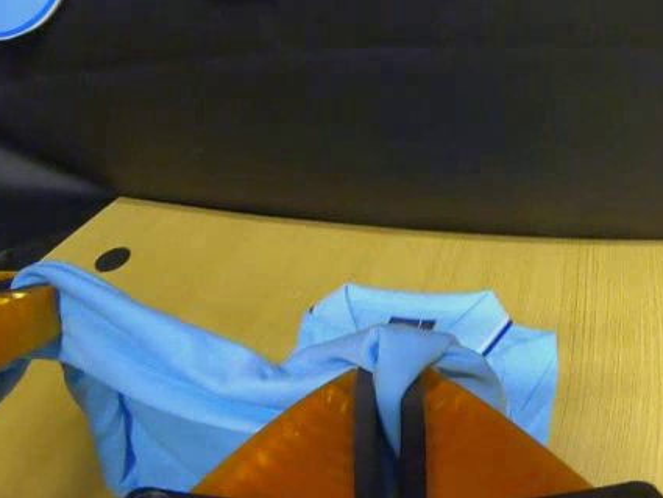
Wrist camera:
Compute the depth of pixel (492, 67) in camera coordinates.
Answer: Approximately 0.306 metres.
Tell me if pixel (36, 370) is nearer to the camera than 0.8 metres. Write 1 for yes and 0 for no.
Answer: 1
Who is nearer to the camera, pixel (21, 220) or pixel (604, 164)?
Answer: Pixel (604, 164).
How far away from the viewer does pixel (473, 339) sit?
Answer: Approximately 0.386 metres.
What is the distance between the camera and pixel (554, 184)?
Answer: Approximately 0.387 metres.
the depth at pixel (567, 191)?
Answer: Approximately 0.389 metres.
